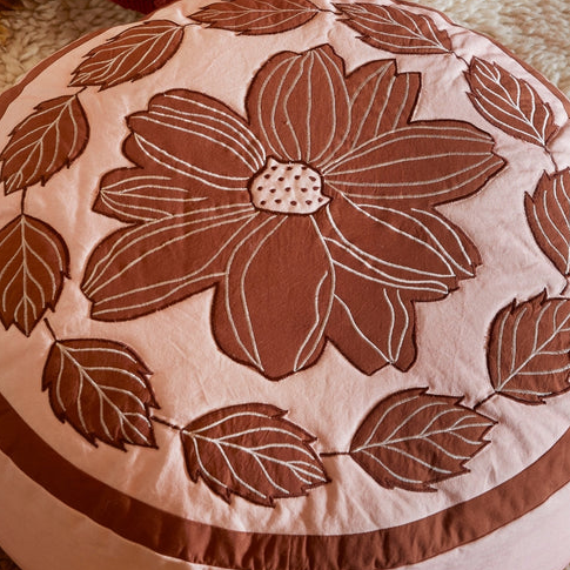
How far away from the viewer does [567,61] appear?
1363mm

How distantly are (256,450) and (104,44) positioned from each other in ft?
1.28

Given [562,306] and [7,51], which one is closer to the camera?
[562,306]

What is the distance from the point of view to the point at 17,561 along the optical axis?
94cm

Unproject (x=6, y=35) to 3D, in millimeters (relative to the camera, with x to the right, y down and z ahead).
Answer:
(-323, -289, 1342)

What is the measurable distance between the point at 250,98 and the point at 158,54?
0.09m

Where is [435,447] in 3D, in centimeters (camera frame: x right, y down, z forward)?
(10, 11, 80)

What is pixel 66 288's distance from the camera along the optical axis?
84cm

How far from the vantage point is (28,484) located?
2.73 feet

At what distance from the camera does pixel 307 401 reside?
2.62ft

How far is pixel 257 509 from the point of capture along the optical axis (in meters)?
0.79

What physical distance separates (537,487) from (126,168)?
1.24 ft

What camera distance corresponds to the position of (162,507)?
0.79 m

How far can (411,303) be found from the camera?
2.73 ft

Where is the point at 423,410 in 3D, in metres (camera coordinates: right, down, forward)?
(0.09, 0.09, 0.80)

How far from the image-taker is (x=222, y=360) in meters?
0.81

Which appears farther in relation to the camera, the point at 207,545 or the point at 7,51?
the point at 7,51

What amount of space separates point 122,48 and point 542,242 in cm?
37

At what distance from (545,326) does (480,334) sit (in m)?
0.05

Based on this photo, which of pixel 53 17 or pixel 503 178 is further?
pixel 53 17

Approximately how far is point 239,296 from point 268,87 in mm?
188
